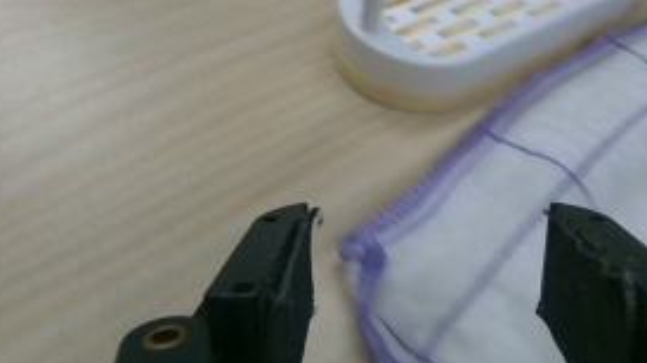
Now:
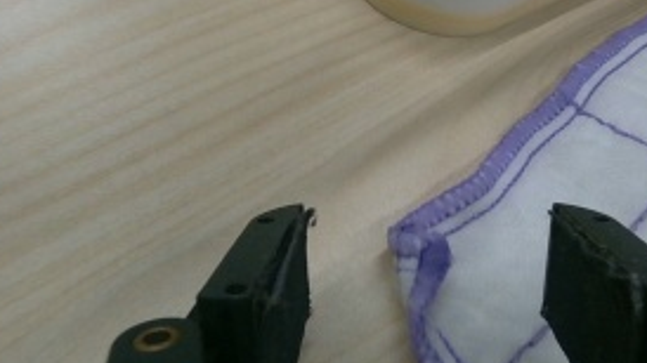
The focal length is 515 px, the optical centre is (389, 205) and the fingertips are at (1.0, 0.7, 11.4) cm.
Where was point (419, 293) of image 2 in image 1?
[363, 288]
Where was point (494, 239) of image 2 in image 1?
[425, 245]
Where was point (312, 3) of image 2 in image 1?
[307, 92]
